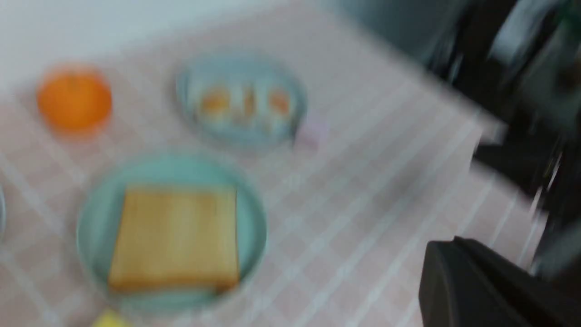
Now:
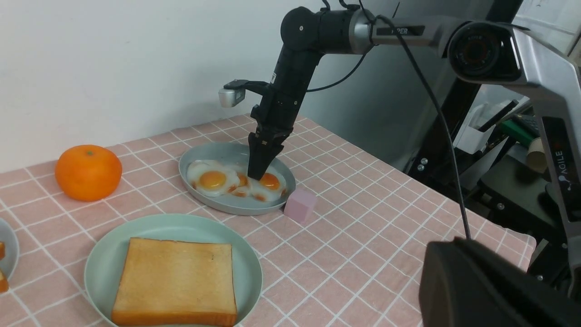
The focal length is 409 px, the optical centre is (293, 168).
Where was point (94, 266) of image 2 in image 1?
[87, 220]
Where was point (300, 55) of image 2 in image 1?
moved
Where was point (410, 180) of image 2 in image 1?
[436, 92]
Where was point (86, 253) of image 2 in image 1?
[78, 204]
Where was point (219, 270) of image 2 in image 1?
[222, 222]
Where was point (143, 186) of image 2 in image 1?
[136, 116]
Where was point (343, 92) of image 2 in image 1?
out of view
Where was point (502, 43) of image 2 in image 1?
moved
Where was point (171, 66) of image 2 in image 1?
out of view
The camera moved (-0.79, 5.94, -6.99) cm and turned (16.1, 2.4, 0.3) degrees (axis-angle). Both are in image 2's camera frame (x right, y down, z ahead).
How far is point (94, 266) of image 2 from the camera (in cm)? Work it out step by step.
Same point in image 1: (87, 220)
Lens distortion: small
Without the rotation = (87, 220) rotated by (-16.1, -2.4, -0.3) degrees = (47, 349)
Disparity in y = 349 − 266 = 83 px
Pixels from centre = 349 − 168 = 181 px
Depth = (focal length × move down − pixels from centre × move ahead) / disparity = (409 × 5.94 − 181 × (-6.99)) / 83 = (2429.46 − (-1265.19)) / 83 = 3694.65 / 83 = 44.5 cm
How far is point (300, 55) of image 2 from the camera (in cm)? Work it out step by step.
Same point in image 1: it moved, so can't triangulate
Depth by eye ≈ 57.4 cm
